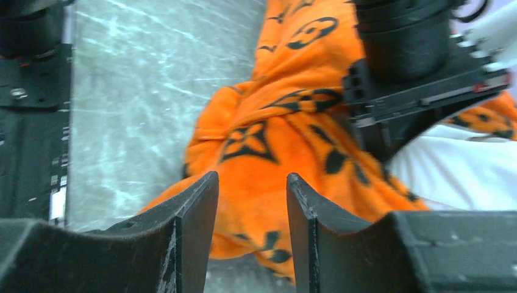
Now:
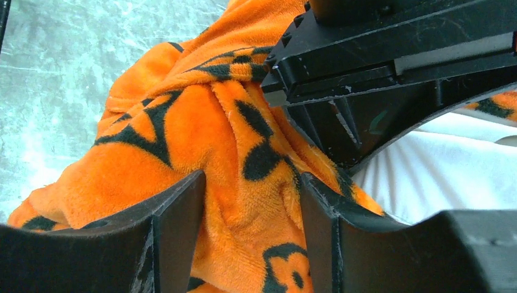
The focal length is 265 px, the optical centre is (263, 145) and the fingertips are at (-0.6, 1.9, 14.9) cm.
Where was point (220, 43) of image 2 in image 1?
[280, 87]
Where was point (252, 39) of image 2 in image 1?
[303, 84]
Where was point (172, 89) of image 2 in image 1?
[258, 120]
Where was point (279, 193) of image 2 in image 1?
[350, 180]
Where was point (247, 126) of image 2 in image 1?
[320, 141]
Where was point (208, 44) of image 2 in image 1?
[268, 87]
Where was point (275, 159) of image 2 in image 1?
[343, 160]
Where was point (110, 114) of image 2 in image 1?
[198, 142]
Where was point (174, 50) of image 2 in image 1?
[234, 92]
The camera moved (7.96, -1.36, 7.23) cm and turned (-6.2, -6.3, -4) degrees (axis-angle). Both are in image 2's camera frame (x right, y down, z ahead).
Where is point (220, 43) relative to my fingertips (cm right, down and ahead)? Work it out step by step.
Same point in image 1: (280, 87)
Lens distortion: small
Without the rotation = (280, 87) rotated by (6.2, 6.3, 4) degrees = (316, 57)
Shift in x = 316 - 220 = 96 px
Pixels from centre = 316 - 263 = 53 px
Depth = (focal length * move right - pixels from centre * move ahead) / shift = (265 * 7.96 - 53 * 7.23) / 96 = (2109.4 - 383.19) / 96 = 1726.21 / 96 = 18.0 cm
Right of the camera = (x - centre x) * depth / focal length = (220 - 263) * 18.0 / 265 = -2.9 cm
Down from the camera = (y - centre y) * depth / focal length = (43 - 145) * 18.0 / 265 = -6.9 cm
Offset = (right, down, depth) - fingertips = (-2.9, -6.9, 18.0) - (-0.6, 1.9, 14.9) = (-2.3, -8.8, 3.1) cm
Between the fingers? no
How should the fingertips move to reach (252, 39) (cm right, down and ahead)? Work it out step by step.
Same point in image 1: (303, 84)
Lens distortion: small
Without the rotation = (303, 84) rotated by (6.2, 6.3, 4) degrees = (341, 55)
Shift in x = 341 - 252 = 89 px
Pixels from centre = 341 - 263 = 78 px
Depth = (focal length * move right - pixels from centre * move ahead) / shift = (265 * 7.96 - 78 * 7.23) / 89 = (2109.4 - 563.94) / 89 = 1545.46 / 89 = 17.4 cm
Right of the camera = (x - centre x) * depth / focal length = (252 - 263) * 17.4 / 265 = -0.7 cm
Down from the camera = (y - centre y) * depth / focal length = (39 - 145) * 17.4 / 265 = -7.0 cm
Offset = (right, down, depth) - fingertips = (-0.7, -7.0, 17.4) - (-0.6, 1.9, 14.9) = (-0.1, -8.9, 2.5) cm
Between the fingers? no
